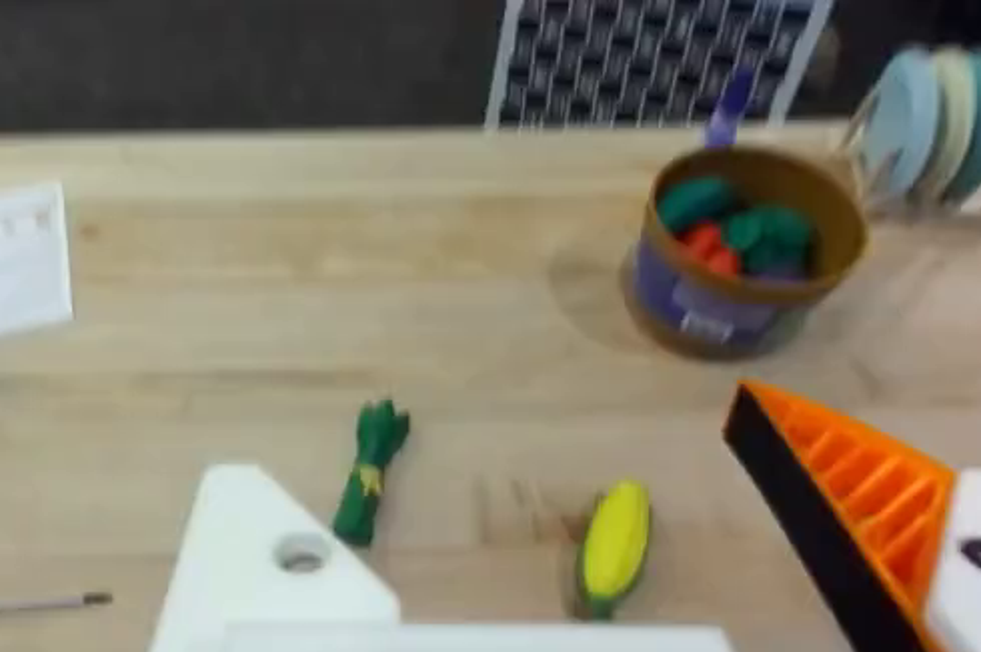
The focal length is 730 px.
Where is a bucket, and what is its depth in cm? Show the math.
Position in the image: (717, 317)
Edge pixels: (716, 354), (779, 152)
Apparent size = √((779 − 716)² + (354 − 152)²) = 212 px
Real size ≈ 15.6 cm
Depth = focal length × real size ÷ apparent size = 730 × 15.6 ÷ 212 = 53.7 cm
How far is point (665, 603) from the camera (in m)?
0.44
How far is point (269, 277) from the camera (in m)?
0.59
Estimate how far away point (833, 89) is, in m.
1.97
